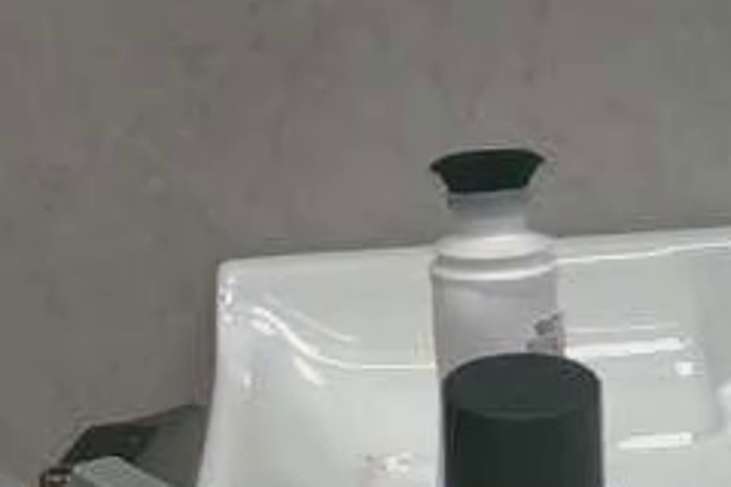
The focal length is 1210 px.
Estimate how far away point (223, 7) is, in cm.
52.9
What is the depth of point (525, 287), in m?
0.353
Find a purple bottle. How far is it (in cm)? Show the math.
Location: (522, 412)
Edges: (444, 443), (602, 440)
Size in pixels = √((602 - 444)² + (443 - 440)²) = 158 px
True size ≈ 3.3 cm
Distance from the camera = focal length · true size / size in pixels = 1210 · 3.3 / 158 = 25.3 cm
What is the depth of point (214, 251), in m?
0.550
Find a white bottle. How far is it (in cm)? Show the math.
Location: (494, 275)
Edges: (431, 266), (552, 251)
Size in pixels = √((552 - 431)² + (266 - 251)²) = 122 px
True size ≈ 3.6 cm
Distance from the camera = focal length · true size / size in pixels = 1210 · 3.6 / 122 = 35.7 cm
